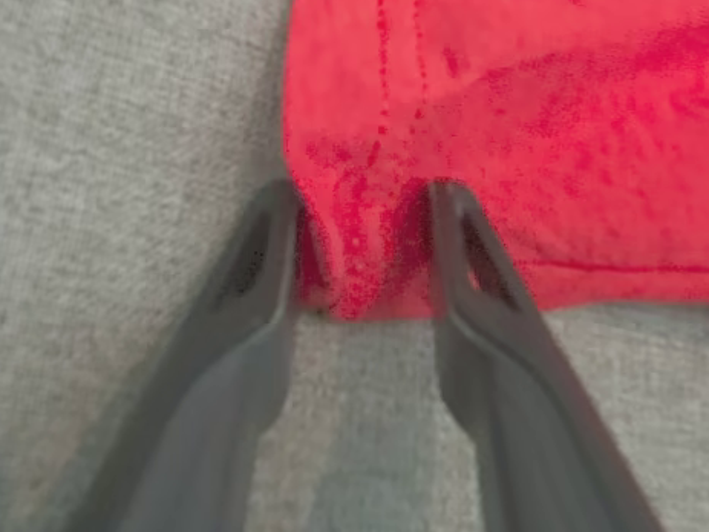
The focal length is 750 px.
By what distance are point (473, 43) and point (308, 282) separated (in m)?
0.043

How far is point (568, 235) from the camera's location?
0.109 meters

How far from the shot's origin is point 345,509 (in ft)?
0.306

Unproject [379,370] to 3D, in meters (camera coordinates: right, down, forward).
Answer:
(0.003, 0.013, 0.097)

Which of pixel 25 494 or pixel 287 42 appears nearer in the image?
pixel 25 494

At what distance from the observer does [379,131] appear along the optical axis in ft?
0.330

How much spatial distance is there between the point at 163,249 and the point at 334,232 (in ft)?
0.072

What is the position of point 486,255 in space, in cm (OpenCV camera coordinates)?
(1.5, -0.1, 8.9)

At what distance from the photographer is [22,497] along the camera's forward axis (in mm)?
79

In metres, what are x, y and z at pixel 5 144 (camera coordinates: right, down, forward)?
(-0.039, -0.014, 0.082)

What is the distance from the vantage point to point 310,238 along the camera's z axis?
0.317ft

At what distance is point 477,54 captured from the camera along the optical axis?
0.105 meters

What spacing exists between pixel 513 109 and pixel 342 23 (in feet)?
0.093

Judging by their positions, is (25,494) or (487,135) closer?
(25,494)

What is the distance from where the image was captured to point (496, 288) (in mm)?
86

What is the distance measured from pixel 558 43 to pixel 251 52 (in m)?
0.046

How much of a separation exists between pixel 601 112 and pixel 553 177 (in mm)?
14

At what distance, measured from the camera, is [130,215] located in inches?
3.40

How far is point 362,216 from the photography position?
0.099m

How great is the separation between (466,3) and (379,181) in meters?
0.032
